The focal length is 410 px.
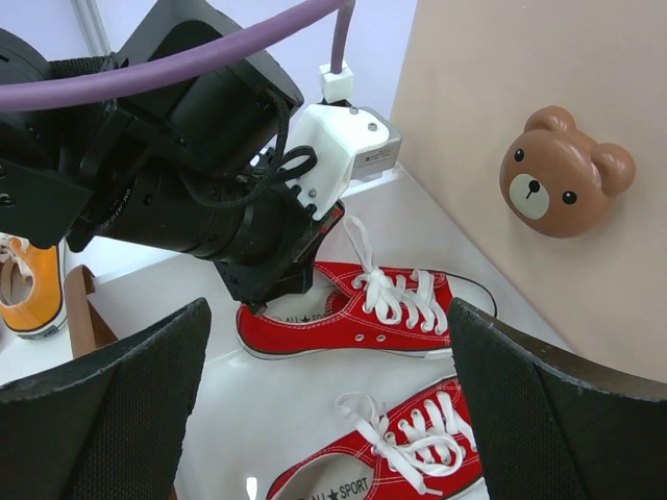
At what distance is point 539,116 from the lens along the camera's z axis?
186 millimetres

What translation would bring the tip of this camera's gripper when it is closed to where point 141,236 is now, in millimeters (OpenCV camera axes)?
(-92, -28, 51)

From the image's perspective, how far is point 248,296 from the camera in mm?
277

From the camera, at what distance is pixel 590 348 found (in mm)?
221

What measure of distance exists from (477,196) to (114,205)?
0.210 metres

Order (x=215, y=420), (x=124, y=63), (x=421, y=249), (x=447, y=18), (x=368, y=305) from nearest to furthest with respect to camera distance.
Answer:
1. (x=124, y=63)
2. (x=447, y=18)
3. (x=368, y=305)
4. (x=215, y=420)
5. (x=421, y=249)

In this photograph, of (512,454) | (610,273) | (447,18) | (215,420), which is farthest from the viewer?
(215,420)

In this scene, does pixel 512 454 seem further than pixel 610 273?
No

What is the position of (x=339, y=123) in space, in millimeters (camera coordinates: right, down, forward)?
(5, -77, 247)

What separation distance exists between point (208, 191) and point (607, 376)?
7.26 inches

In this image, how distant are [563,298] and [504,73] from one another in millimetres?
129

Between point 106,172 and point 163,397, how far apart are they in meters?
0.112

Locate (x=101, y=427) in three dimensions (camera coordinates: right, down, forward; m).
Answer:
(-0.045, 0.034, 0.078)

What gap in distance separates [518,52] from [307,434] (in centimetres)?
35.1

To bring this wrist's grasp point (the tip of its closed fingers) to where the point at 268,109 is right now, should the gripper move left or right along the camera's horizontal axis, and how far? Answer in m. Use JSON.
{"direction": "left", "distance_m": 0.025}

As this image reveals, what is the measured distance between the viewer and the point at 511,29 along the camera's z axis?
21.0 centimetres

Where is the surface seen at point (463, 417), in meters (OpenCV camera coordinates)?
(0.116, 0.147, 0.358)

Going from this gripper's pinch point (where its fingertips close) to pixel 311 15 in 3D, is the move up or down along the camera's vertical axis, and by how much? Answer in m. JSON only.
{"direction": "up", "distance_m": 0.096}

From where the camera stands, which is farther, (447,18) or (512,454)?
(447,18)

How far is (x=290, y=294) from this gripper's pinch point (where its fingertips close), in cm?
20.2

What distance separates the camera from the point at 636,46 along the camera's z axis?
164mm

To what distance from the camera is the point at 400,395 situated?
39.8 cm

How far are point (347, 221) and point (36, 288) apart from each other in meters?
0.399

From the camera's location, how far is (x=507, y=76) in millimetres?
220

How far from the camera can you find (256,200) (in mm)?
245

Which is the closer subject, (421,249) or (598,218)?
(598,218)

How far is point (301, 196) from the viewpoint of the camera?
0.267 meters
